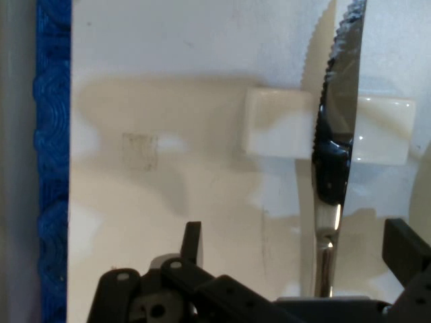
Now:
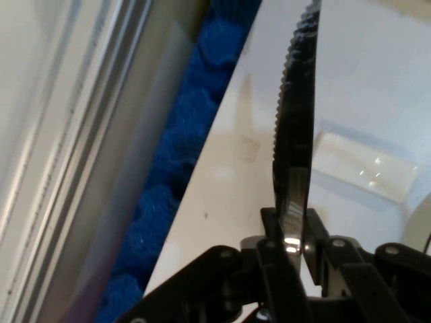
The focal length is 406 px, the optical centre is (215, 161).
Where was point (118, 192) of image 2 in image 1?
[3, 235]
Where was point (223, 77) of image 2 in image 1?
hidden
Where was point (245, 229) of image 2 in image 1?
hidden
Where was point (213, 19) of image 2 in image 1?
out of view
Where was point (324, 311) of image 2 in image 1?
on the gripper
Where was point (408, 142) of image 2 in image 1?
[382, 66]
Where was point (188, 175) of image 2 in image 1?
hidden
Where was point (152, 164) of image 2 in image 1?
[39, 179]
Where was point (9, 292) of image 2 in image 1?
out of view
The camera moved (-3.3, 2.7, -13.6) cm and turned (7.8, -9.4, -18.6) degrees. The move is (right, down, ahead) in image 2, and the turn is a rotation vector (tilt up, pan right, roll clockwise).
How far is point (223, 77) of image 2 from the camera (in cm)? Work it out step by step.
Same point in image 1: hidden, so can't triangulate
Depth: about 57.9 cm
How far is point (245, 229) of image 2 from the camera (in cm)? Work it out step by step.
Same point in image 1: hidden, so can't triangulate
Depth: about 35.7 cm
